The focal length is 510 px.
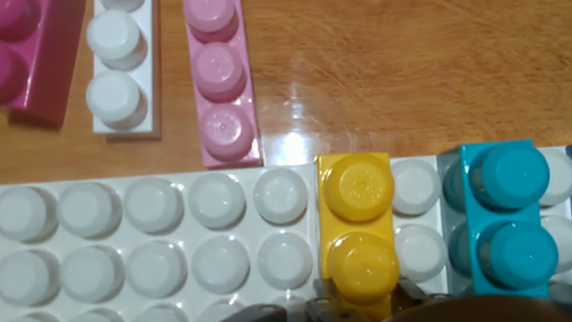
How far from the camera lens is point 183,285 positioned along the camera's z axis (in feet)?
0.820

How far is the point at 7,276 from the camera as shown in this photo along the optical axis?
244 millimetres

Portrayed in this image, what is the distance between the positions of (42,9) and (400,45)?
0.191 m

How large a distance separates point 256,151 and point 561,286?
16.0 centimetres

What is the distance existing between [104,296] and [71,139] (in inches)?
3.76

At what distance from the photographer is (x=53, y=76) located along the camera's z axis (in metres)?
0.274

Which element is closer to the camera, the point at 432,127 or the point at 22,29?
the point at 22,29

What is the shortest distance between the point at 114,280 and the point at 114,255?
1.3 centimetres

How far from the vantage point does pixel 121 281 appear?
0.817 feet

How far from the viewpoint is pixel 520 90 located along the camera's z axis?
288 mm

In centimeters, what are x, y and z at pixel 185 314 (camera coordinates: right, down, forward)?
(-4.9, 7.6, 25.0)

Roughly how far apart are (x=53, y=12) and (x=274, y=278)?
0.580ft

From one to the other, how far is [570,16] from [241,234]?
8.65 inches

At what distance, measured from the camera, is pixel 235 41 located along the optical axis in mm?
274

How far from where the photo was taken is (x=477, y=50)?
291 millimetres

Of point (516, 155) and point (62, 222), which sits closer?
point (516, 155)

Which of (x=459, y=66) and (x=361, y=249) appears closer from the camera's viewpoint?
(x=361, y=249)

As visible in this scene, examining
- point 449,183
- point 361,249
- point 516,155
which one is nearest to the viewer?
point 361,249

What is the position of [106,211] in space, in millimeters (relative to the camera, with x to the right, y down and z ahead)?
(-87, 25, 246)

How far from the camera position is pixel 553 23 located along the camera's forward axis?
293 mm

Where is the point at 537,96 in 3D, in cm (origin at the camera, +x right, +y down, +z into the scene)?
(13.9, -3.5, 28.7)

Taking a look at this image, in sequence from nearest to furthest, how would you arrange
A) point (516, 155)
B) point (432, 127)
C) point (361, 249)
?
point (361, 249) < point (516, 155) < point (432, 127)

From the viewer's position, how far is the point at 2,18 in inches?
9.50
